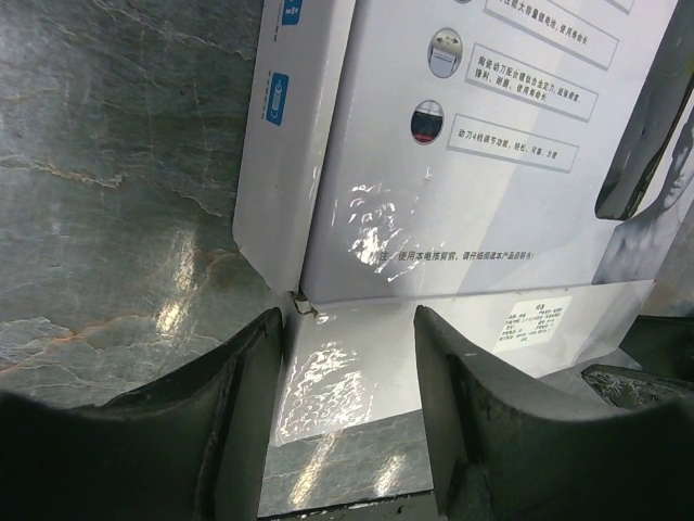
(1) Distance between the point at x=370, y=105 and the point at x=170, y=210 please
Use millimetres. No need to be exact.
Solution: 94 mm
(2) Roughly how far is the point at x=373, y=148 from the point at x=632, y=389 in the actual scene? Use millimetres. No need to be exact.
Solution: 228 mm
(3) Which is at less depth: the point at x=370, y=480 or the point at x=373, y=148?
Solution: The point at x=373, y=148
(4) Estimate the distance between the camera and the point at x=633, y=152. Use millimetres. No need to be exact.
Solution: 198 mm
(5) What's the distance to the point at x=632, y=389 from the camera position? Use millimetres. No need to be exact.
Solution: 247 mm
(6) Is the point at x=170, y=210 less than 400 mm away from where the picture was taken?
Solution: Yes
